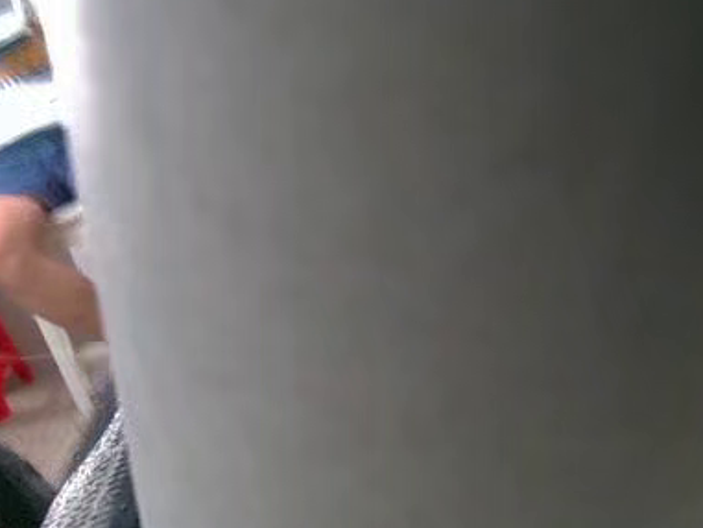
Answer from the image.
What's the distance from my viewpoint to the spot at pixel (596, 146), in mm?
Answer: 43
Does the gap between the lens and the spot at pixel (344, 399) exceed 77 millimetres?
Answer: nope
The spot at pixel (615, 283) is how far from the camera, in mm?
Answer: 46
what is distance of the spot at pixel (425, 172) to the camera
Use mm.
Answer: 44
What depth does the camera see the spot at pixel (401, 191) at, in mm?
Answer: 44
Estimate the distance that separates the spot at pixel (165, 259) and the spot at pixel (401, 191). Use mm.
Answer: 18
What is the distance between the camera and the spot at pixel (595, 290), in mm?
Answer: 47
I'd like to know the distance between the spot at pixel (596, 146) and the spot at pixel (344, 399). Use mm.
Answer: 23
